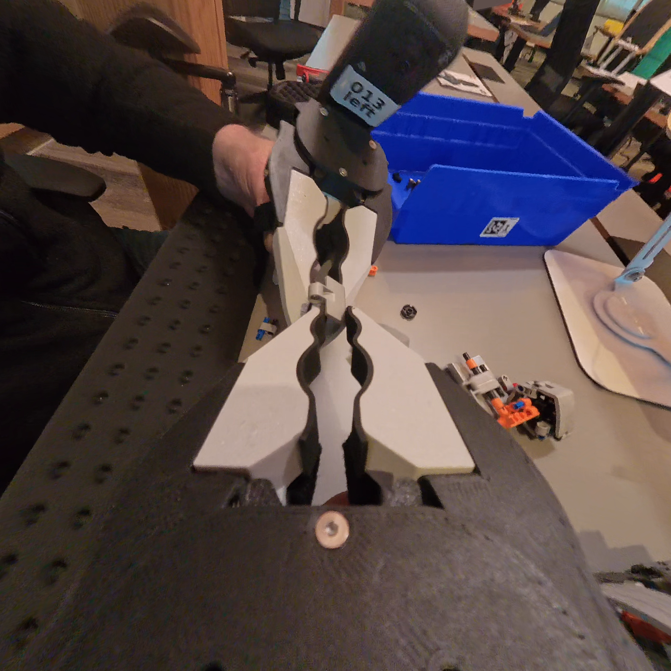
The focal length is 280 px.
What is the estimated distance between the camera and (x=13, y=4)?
9.00 inches

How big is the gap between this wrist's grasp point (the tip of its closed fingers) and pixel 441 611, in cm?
12.5

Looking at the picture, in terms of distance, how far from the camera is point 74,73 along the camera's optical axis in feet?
0.848

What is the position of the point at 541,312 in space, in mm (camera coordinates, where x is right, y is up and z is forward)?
(245, 27, 335)

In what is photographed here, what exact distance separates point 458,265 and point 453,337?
0.392 ft

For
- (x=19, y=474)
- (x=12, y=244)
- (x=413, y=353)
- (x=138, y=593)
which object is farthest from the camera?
(x=12, y=244)

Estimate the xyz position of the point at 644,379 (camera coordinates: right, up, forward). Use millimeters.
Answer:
(324, -46, 296)

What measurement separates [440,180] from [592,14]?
254.7cm

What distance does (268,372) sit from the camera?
0.090 meters

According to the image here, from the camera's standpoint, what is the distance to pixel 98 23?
0.438 meters

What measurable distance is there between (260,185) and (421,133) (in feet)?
1.123

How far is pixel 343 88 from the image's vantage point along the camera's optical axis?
0.571 ft

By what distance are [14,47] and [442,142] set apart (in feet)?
1.617

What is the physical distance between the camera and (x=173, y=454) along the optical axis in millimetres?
66

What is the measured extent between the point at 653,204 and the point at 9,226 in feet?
10.298

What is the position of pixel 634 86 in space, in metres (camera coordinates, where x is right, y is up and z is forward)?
(1.975, 1.643, 1.857)

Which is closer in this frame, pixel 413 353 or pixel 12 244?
pixel 413 353

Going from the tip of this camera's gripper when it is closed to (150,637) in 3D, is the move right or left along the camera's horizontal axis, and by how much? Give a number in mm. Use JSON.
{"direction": "left", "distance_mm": 26}

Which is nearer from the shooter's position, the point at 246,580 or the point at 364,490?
the point at 246,580

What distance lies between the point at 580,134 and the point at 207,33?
2.820 metres

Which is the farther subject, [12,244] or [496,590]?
[12,244]

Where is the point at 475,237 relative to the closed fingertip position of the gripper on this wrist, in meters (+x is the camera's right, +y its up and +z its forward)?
(0.188, 0.117, 0.225)

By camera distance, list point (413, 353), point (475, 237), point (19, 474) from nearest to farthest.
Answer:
point (413, 353) → point (19, 474) → point (475, 237)

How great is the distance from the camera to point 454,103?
412 millimetres

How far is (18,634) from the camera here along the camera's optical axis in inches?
4.94

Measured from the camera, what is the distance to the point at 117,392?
19.0 cm

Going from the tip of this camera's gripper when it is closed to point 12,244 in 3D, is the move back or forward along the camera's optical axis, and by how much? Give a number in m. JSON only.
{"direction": "forward", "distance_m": 0.053}
